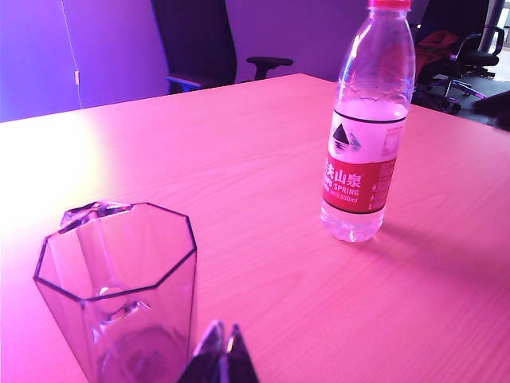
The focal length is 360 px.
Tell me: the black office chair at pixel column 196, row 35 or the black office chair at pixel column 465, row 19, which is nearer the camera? The black office chair at pixel column 196, row 35.
